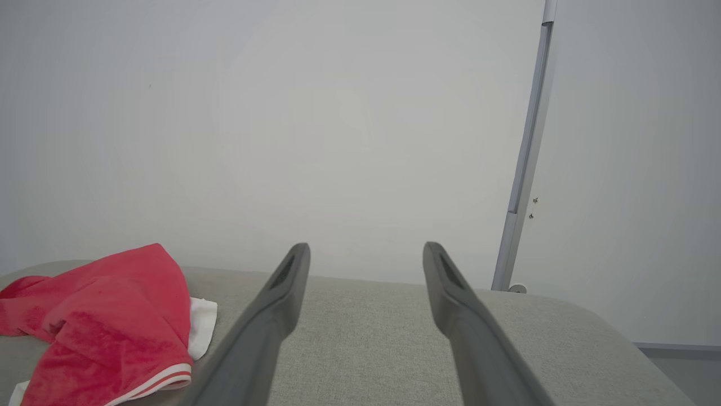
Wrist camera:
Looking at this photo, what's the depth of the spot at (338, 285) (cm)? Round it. About 48 centimetres
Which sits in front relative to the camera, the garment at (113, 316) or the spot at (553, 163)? The garment at (113, 316)
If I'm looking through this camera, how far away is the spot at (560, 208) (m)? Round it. About 0.60 metres
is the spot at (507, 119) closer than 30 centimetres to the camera No
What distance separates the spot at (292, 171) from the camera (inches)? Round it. About 24 inches
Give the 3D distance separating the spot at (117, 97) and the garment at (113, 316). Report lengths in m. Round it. About 0.54 metres
